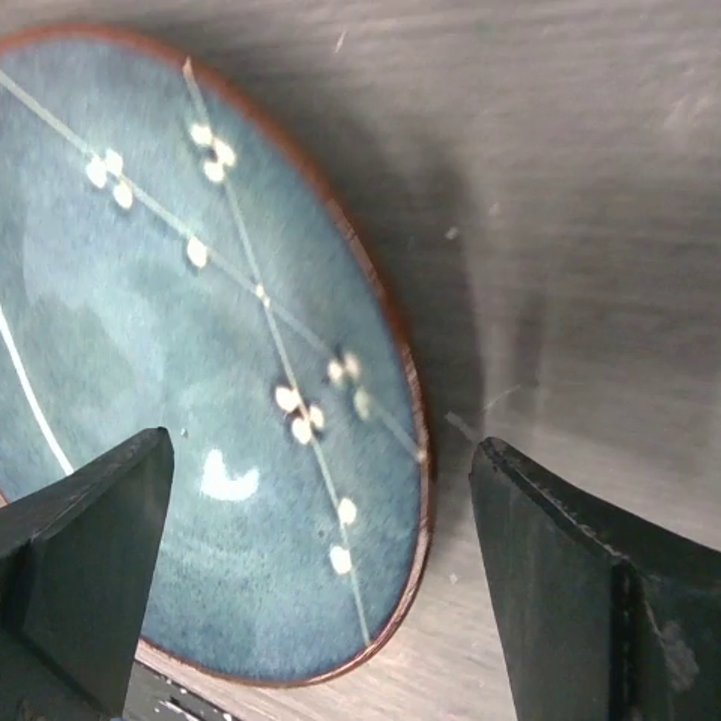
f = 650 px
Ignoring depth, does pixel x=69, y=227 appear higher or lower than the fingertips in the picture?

higher

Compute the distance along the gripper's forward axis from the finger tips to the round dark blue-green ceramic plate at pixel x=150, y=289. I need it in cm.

6 cm

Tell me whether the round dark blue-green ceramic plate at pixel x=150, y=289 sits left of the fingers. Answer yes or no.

yes

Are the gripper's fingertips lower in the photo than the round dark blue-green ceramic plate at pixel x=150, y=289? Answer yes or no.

yes

